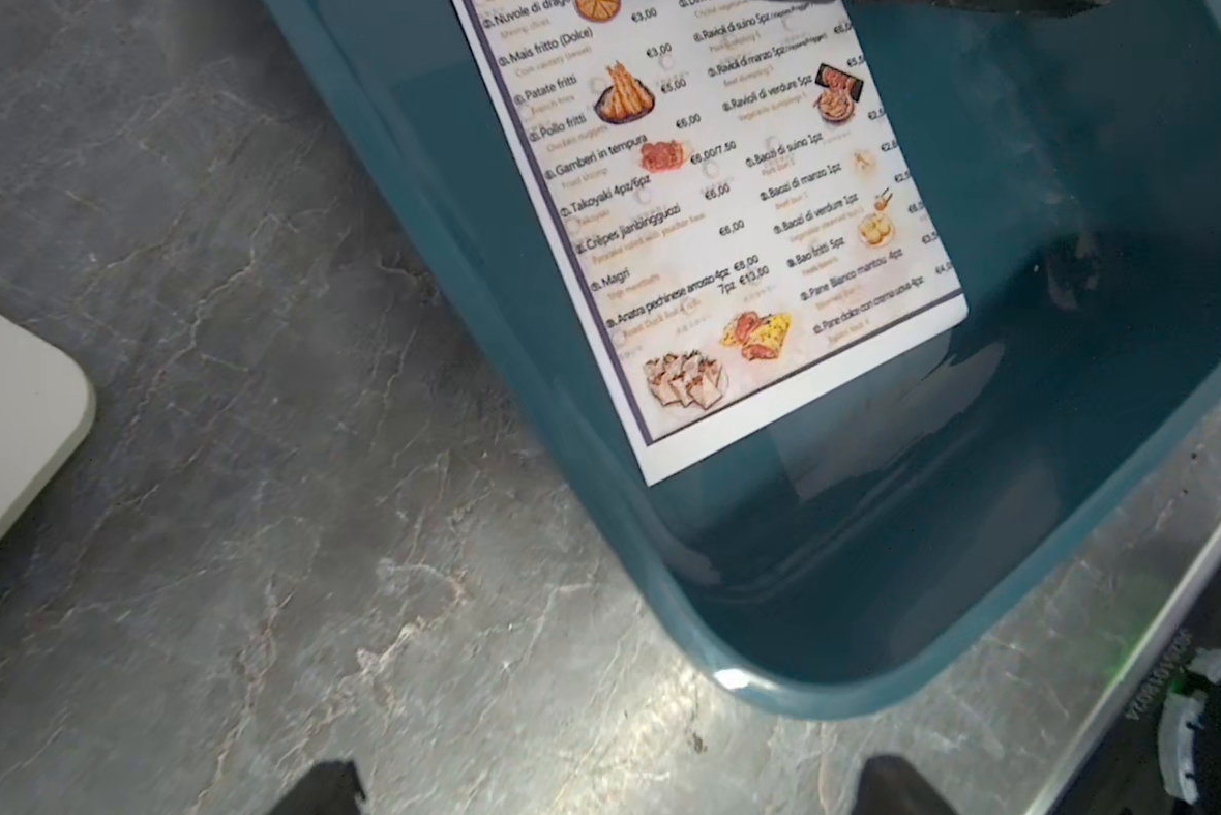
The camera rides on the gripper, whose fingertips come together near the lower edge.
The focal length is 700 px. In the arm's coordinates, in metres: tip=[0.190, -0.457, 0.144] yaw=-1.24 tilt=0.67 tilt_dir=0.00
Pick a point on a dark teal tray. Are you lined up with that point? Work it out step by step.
Dark teal tray: pixel (837, 551)
Spot straight below the gripper: (492, 645)
Gap right in the picture ≈ 0.115 m
Gap up in the picture ≈ 0.026 m
Picture right, in the arm's axes = (cos(yaw), sin(yaw)) = (cos(-1.24), sin(-1.24)) = (0.325, -0.946)
Picture up, in the arm's axes = (-sin(yaw), cos(yaw)) = (0.946, 0.325)
Move = gap right · picture right + gap up · picture up = 0.115 · (0.325, -0.946) + 0.026 · (0.946, 0.325) = (0.062, -0.100) m
Goal = tip + move = (0.190, -0.457) + (0.062, -0.100) = (0.252, -0.557) m
Length of the move = √(0.062² + (-0.100)²) = 0.118 m
Lined up (within 0.02 m)? 0.118 ≥ 0.02, so no
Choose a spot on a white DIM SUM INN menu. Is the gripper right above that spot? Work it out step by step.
White DIM SUM INN menu: pixel (754, 266)
Spot straight below the gripper: (492, 645)
Gap right in the picture ≈ 0.089 m
Gap up in the picture ≈ 0.120 m
Picture right, in the arm's axes = (cos(yaw), sin(yaw)) = (cos(-1.24), sin(-1.24)) = (0.325, -0.946)
Picture up, in the arm's axes = (-sin(yaw), cos(yaw)) = (0.946, 0.325)
Move = gap right · picture right + gap up · picture up = 0.089 · (0.325, -0.946) + 0.120 · (0.946, 0.325) = (0.142, -0.045) m
Goal = tip + move = (0.190, -0.457) + (0.142, -0.045) = (0.332, -0.502) m
Length of the move = √(0.142² + (-0.045)²) = 0.149 m
Lined up (within 0.02 m)? 0.149 ≥ 0.02, so no
